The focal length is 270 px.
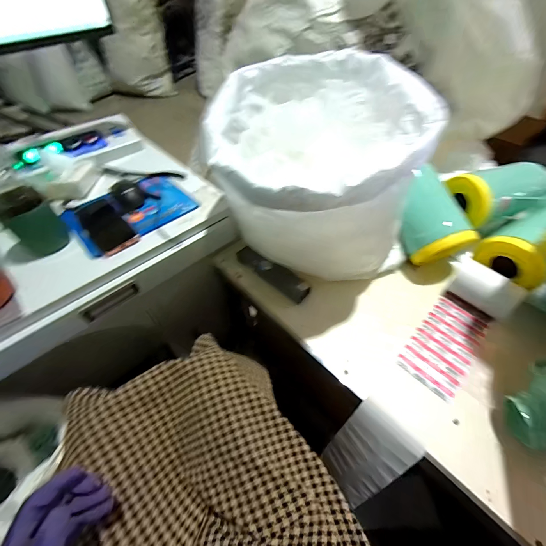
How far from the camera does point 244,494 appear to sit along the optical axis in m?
0.371

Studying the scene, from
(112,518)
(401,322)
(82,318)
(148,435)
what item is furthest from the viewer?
(401,322)

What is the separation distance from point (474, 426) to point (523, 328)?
15.20 inches

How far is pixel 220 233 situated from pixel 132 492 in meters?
0.483

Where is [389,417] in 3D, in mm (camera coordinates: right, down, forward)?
(199, 247, 455)

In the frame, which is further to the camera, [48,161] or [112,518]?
[48,161]

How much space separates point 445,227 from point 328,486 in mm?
545

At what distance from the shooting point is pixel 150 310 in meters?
0.637

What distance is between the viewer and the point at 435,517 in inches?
25.28

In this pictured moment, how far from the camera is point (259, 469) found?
37.6cm

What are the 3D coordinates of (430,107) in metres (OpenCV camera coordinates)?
(0.216, -0.227, 0.364)

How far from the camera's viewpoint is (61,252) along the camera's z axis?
53.1cm

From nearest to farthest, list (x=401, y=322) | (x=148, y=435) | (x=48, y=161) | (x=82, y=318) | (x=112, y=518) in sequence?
1. (x=112, y=518)
2. (x=148, y=435)
3. (x=82, y=318)
4. (x=401, y=322)
5. (x=48, y=161)

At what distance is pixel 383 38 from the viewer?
59.9cm

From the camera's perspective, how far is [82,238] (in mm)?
532

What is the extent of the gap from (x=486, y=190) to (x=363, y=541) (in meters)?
0.654

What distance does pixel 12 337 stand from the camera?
0.437 metres

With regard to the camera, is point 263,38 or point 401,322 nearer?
point 401,322

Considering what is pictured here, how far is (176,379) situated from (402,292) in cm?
50.7

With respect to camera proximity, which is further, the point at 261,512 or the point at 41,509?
the point at 261,512

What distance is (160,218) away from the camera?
0.589 meters

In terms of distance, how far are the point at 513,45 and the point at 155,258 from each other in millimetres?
928

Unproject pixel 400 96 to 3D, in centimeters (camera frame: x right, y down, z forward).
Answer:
(18.9, -26.2, 39.5)
